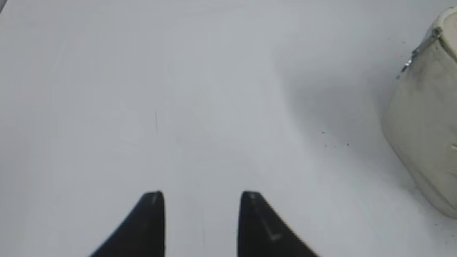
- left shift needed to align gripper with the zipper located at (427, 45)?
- No.
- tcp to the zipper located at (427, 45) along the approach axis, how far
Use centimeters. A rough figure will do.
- Roughly 26 centimeters.
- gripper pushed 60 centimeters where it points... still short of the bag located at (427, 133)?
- No.
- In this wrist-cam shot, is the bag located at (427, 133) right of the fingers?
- Yes.
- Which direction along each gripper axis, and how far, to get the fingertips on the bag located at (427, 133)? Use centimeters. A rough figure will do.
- Right: 21 centimeters, down: 8 centimeters, forward: 25 centimeters.
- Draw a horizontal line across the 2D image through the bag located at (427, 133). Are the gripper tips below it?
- Yes.
